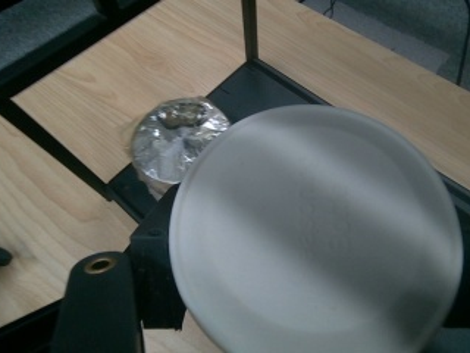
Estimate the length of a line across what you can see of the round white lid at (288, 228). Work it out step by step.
True span ≈ 6.4 cm
Edge pixels: (169, 228), (460, 228)
Span in the image = 460 - 169 = 291 px
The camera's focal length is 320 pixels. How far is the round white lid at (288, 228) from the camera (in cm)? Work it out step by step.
Depth = focal length · true span / span in the image = 320 · 6.4 / 291 = 7.0 cm
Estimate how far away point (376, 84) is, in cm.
37.6
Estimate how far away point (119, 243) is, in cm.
28.5
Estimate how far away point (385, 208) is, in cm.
7.1
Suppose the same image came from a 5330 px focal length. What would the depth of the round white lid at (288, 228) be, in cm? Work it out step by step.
Depth = focal length · true span / span in the image = 5330 · 6.4 / 291 = 117.2 cm
